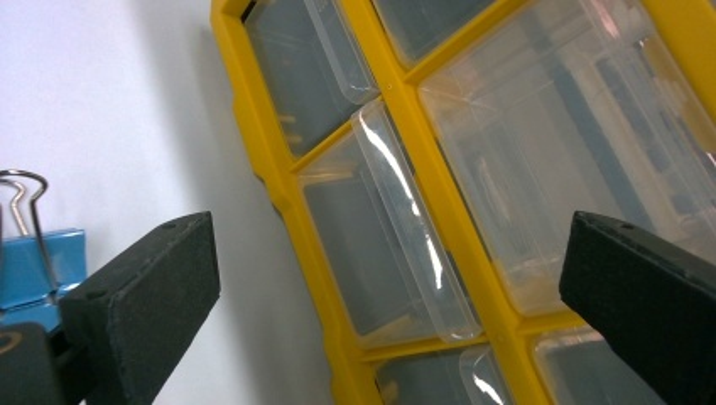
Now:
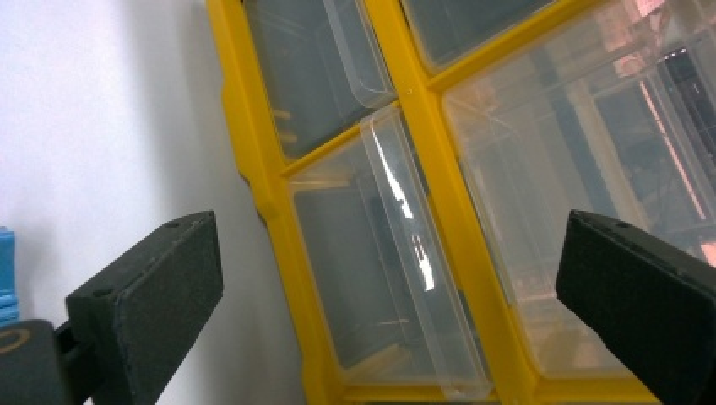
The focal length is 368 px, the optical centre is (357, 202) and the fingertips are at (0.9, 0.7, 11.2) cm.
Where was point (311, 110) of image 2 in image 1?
[312, 112]
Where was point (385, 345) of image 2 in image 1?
[398, 315]
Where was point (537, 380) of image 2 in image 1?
[519, 319]
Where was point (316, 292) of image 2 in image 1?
[331, 273]
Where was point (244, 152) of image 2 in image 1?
[256, 155]
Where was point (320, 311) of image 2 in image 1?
[335, 289]
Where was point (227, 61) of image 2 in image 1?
[235, 77]
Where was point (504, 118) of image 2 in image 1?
[484, 101]
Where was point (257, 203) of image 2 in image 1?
[272, 198]
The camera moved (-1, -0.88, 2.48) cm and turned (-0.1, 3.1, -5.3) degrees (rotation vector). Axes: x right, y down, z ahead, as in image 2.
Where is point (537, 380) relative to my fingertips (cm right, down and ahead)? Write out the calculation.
In image 1: (519, 319)
Lens distortion: small
With the camera's turn undone = (519, 319) rotated by (0.1, -3.1, 5.3) degrees = (485, 329)
Disparity in x = 485 - 537 = -52 px
Pixels from centre = 485 - 357 = 128 px
Depth = (focal length · move right - pixels from centre · move ahead) / disparity = (368 · (-1) - 128 · 2.48) / (-52) = (-368 - 317.44) / (-52) = -685.44 / (-52) = 13.2 cm
Right of the camera = (x - centre x) · depth / focal length = (537 - 357) · 13.2 / 368 = 6.5 cm
Down from the camera = (y - centre y) · depth / focal length = (380 - 202) · 13.2 / 368 = 6.4 cm
From the fingertips = (right, down, depth) - fingertips = (6.5, 6.4, 13.2) - (0.9, 0.7, 11.2) = (5.6, 5.7, 2.0) cm
Between the fingers? no
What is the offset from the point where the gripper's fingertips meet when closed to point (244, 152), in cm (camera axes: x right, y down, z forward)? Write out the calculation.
In image 1: (256, 155)
Lens distortion: small
With the camera's turn undone = (256, 155) rotated by (0.1, -3.1, 5.3) degrees = (239, 143)
Disparity in y = 143 - 152 = -9 px, too small to triangulate
Estimated depth ≈ 20.6 cm
Right of the camera = (x - centre x) · depth / focal length = (244 - 357) · 20.6 / 368 = -6.3 cm
Down from the camera = (y - centre y) · depth / focal length = (152 - 202) · 20.6 / 368 = -2.8 cm
From the fingertips = (right, down, depth) - fingertips = (-6.3, -2.8, 20.6) - (0.9, 0.7, 11.2) = (-7.2, -3.5, 9.4) cm
Between the fingers? no
